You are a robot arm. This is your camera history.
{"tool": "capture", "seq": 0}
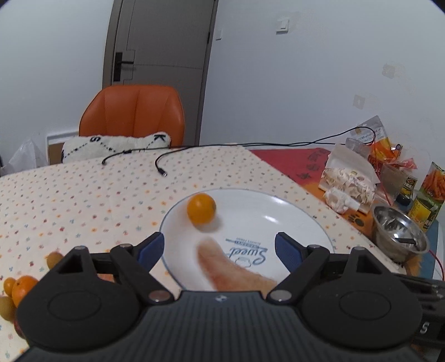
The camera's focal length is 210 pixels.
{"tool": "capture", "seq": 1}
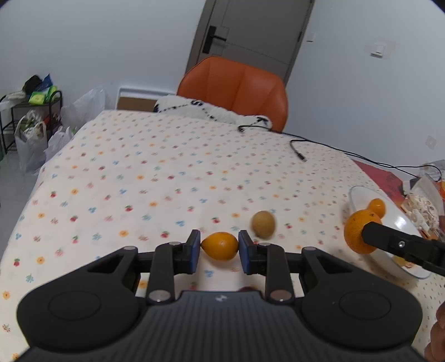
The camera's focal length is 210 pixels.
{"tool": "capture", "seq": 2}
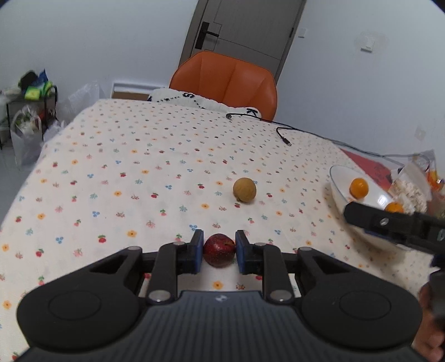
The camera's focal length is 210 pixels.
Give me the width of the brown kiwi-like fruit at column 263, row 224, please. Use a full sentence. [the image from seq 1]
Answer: Edge to edge, the brown kiwi-like fruit at column 263, row 224 spans 2.7 cm.
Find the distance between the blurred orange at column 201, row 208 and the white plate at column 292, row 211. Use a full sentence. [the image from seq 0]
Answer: Measured point to point, the blurred orange at column 201, row 208 and the white plate at column 292, row 211 are 13.3 cm apart.
